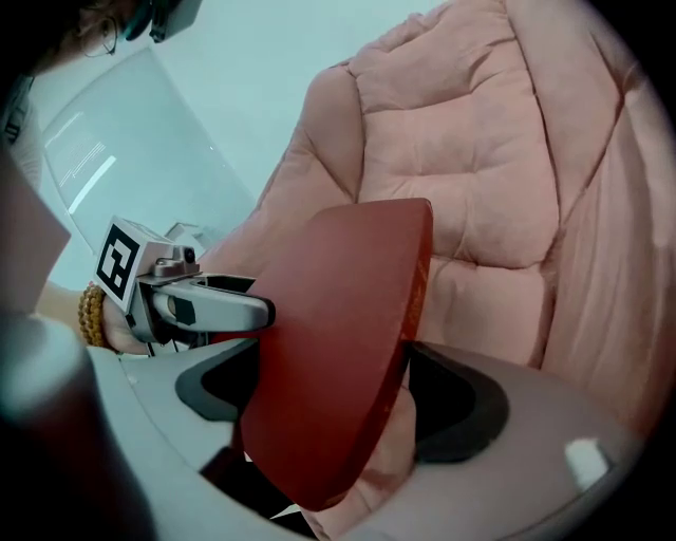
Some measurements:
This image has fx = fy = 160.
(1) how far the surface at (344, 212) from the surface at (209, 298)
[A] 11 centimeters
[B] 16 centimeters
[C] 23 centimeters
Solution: B
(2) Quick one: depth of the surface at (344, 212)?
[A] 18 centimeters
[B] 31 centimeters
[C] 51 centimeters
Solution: A
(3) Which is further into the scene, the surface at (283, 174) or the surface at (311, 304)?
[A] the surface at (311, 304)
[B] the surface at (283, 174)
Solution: B
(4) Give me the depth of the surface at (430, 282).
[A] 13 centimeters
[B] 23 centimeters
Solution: B
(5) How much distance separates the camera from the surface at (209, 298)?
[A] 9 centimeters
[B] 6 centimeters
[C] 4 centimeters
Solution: A
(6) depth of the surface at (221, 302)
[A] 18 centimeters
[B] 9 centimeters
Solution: B
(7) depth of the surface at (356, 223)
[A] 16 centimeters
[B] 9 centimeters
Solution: A
